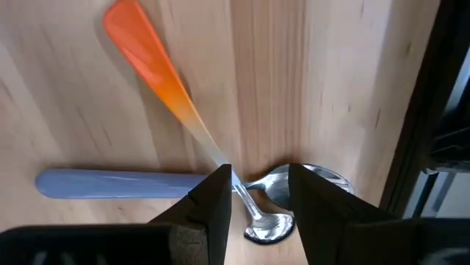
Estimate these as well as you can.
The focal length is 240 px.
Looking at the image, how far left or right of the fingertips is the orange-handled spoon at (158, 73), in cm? 4.6 to the left
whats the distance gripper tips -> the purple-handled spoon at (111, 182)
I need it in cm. 8.1
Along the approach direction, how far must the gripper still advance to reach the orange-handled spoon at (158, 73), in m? 0.011
